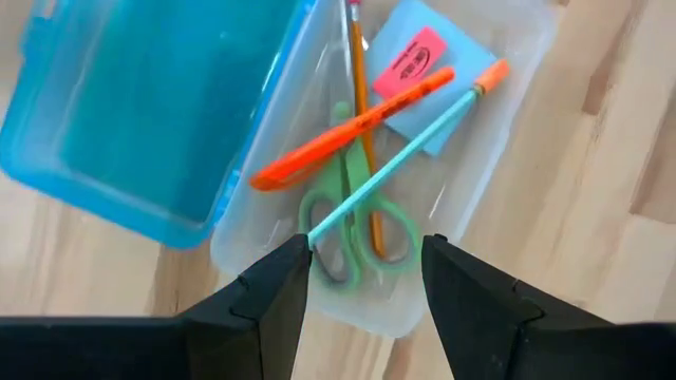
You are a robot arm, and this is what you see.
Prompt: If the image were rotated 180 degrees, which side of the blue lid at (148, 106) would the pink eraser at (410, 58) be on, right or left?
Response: Left

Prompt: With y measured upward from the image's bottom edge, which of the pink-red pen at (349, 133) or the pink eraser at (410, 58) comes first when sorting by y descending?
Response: The pink eraser

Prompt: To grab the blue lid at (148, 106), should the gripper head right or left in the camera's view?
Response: Left

